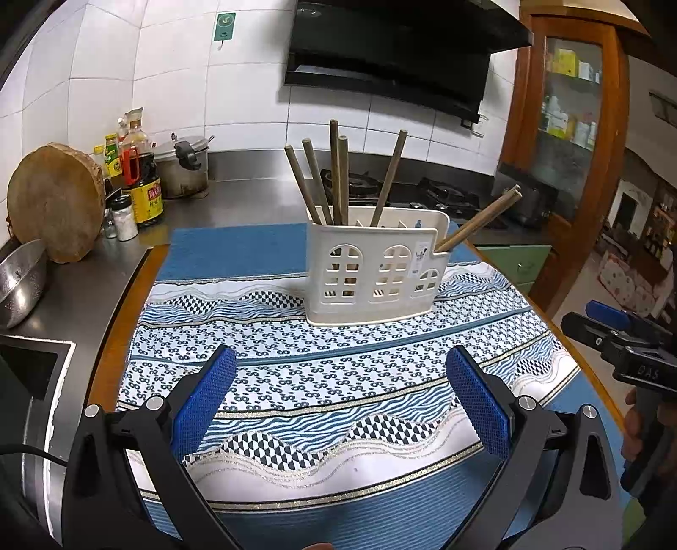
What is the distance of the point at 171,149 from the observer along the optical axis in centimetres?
61.4

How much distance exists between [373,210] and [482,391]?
0.281 meters

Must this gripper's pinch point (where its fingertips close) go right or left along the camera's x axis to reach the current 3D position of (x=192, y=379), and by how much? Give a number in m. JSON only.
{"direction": "left", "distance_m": 0.055}

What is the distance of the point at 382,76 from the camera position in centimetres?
80.8

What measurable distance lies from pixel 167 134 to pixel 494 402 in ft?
3.765

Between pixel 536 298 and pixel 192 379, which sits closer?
pixel 192 379

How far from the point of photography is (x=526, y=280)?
1.022 metres

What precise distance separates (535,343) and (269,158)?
1.017 metres

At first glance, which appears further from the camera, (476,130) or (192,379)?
(476,130)

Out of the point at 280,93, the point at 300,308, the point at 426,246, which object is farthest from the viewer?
the point at 280,93

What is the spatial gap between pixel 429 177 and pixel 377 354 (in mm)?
1077

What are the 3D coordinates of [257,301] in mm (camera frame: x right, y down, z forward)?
(-122, 41, 366)

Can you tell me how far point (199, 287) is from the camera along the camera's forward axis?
37.2 centimetres

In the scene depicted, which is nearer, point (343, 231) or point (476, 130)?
point (343, 231)

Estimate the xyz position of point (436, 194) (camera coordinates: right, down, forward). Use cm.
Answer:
(38.2, -31.8, 96.6)

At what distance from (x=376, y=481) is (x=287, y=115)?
1.076 metres

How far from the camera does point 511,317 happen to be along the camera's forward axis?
1.300ft

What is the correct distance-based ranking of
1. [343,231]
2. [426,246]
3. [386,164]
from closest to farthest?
[343,231] < [426,246] < [386,164]

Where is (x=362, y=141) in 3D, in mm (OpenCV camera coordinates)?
(91, -561, 1003)

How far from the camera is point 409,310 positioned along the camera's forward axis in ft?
1.210

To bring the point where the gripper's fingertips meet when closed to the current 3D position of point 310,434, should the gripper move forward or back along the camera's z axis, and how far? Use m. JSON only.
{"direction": "forward", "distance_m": 0.091}

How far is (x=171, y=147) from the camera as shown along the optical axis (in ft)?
2.061

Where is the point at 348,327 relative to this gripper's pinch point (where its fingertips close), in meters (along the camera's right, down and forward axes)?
(0.010, 0.038, 0.216)

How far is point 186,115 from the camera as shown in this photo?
0.728 metres

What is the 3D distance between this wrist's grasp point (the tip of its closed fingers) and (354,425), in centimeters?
16.0

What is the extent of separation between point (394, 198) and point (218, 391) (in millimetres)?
912

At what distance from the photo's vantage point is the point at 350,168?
1036mm
